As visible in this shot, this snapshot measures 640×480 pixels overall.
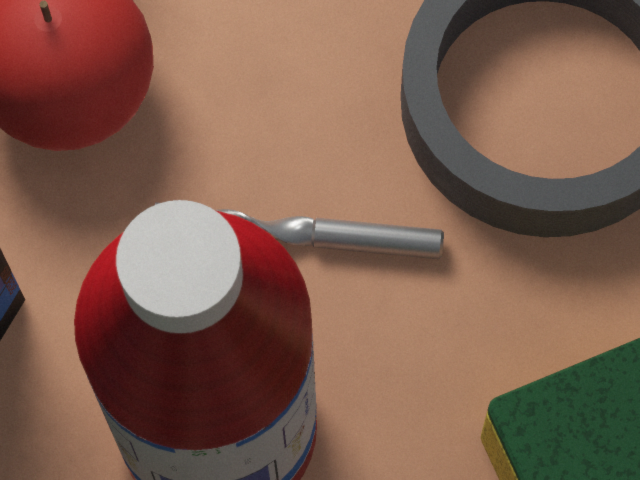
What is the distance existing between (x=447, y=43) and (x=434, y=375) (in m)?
0.115

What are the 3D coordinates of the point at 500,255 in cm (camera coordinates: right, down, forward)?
(5.9, 0.5, 63.7)

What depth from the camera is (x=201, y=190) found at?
2.118 feet

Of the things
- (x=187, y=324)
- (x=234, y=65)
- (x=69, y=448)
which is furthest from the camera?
(x=234, y=65)

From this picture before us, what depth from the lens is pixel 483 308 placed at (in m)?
0.630

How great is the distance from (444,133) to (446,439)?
0.098 meters

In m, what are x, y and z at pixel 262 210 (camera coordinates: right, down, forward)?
(-0.019, -0.010, 0.643)

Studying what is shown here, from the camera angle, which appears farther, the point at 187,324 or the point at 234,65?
the point at 234,65

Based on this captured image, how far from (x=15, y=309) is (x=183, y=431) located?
0.469 ft

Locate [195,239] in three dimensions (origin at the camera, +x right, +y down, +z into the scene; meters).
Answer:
(-0.030, 0.000, 0.469)

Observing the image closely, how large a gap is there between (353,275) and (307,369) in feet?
0.372

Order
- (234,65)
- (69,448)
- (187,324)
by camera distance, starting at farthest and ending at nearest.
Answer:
(234,65), (69,448), (187,324)

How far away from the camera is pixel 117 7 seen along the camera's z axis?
0.616m

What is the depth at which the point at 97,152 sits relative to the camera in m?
0.651

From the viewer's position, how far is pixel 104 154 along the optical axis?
2.135 feet

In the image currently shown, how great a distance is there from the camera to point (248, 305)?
48.8cm

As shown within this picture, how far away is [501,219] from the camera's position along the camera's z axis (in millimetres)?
632

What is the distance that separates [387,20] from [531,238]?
0.305ft

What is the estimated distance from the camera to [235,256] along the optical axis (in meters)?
0.468

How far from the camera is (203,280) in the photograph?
18.34 inches

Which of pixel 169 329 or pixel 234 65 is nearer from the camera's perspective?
pixel 169 329

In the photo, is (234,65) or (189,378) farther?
(234,65)

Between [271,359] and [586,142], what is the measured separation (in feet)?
0.634
